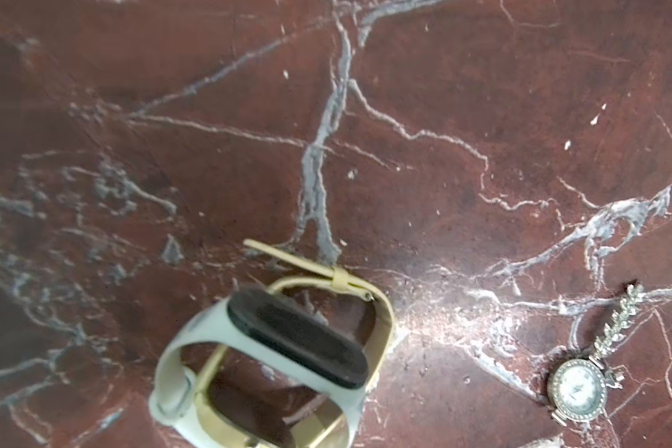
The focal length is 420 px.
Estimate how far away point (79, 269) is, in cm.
13.2
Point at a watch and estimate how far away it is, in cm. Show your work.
Pixel: (258, 323)
Edges: (183, 326), (364, 400)
Apparent size = sqrt((364 - 183)^2 + (400 - 326)^2) = 196 px
Actual size: about 5.6 cm
Distance = focal length * actual size / apparent size = 420 * 5.6 / 196 = 12.0 cm
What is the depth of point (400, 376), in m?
0.172
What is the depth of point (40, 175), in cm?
12.3
